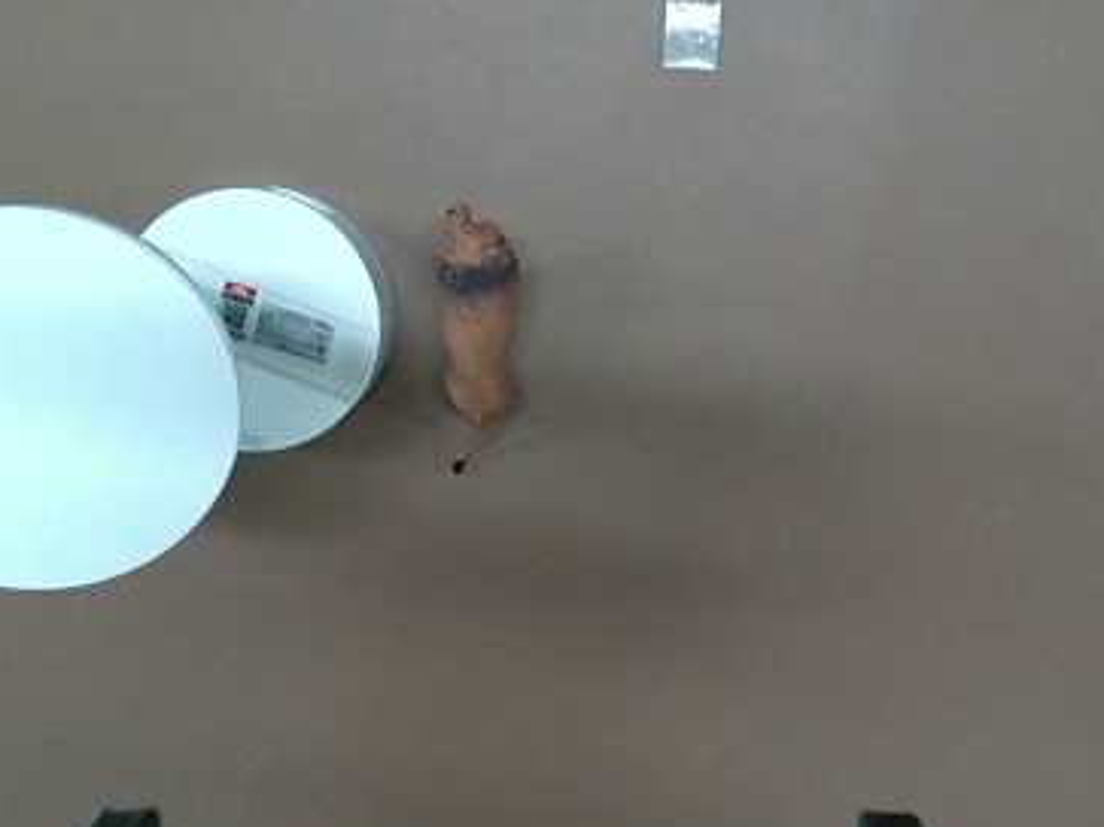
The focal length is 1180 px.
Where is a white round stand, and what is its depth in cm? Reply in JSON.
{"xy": [19, 378], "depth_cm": 33.6}
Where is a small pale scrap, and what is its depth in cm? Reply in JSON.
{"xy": [688, 16], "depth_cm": 52.5}
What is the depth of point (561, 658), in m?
0.587
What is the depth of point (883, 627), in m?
0.584
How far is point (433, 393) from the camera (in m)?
0.561
